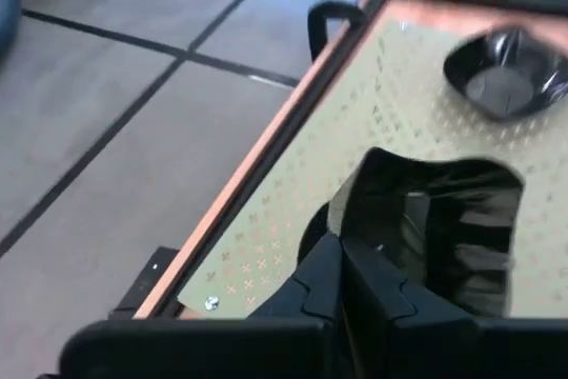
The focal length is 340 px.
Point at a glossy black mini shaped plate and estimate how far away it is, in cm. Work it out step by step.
Position in the image: (511, 74)
Endpoints: (472, 39), (549, 106)
Apparent span = sqrt((549 - 472)^2 + (106 - 39)^2) = 102 px
True span: about 7.6 cm
Depth = focal length * true span / apparent span = 340 * 7.6 / 102 = 25.3 cm
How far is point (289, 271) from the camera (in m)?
0.219
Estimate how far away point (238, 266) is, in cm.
22.4
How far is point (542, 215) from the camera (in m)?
0.214
